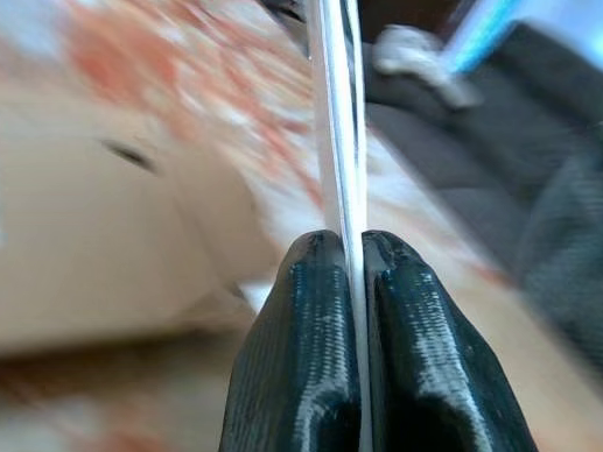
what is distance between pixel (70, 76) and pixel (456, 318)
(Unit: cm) ~30.7 centimetres
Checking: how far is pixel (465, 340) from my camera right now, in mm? ~63 millimetres
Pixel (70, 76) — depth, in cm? ~30.0 centimetres
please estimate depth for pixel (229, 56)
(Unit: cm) ~48.2 centimetres
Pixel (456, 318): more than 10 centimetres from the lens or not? No
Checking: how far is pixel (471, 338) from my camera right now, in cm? ~6.5 centimetres
